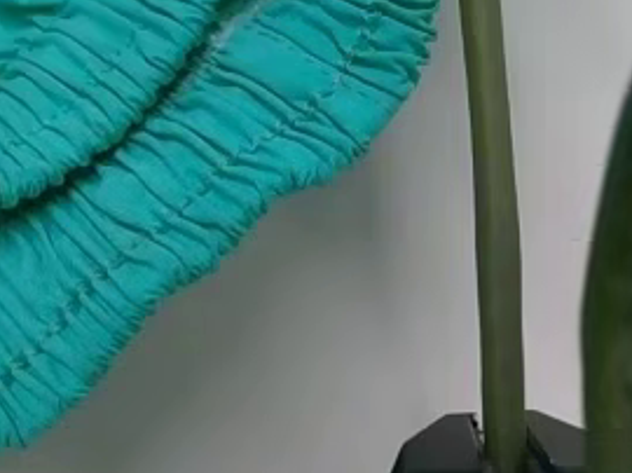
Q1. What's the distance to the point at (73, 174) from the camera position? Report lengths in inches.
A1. 4.0

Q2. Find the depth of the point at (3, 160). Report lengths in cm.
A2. 9.9

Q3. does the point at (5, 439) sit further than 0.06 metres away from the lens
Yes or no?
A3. yes

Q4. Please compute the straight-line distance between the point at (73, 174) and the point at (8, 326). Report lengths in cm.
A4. 1.7

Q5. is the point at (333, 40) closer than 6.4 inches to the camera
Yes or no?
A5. yes

